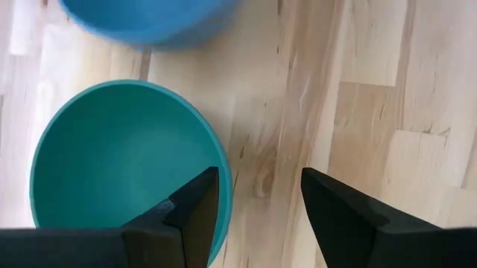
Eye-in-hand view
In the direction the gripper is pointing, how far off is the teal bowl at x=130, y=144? 10.7 cm
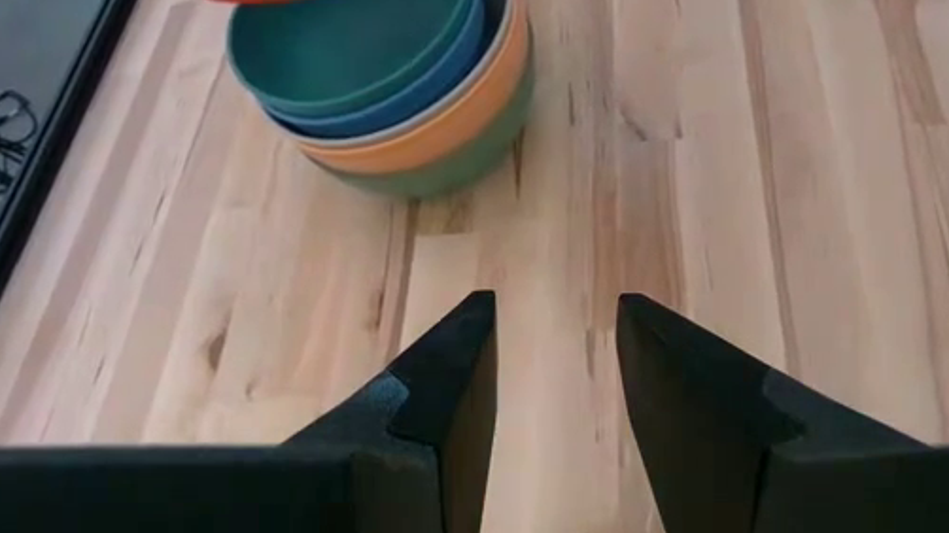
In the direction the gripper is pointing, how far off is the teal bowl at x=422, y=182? 26.1 cm
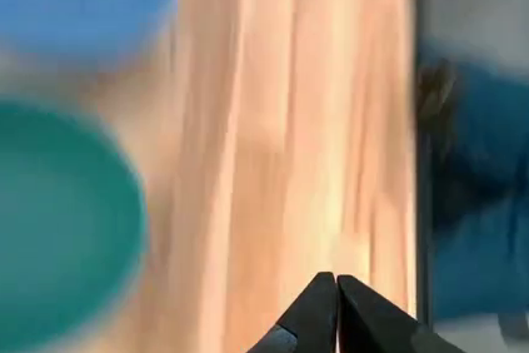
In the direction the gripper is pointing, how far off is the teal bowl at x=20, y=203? 13.8 cm
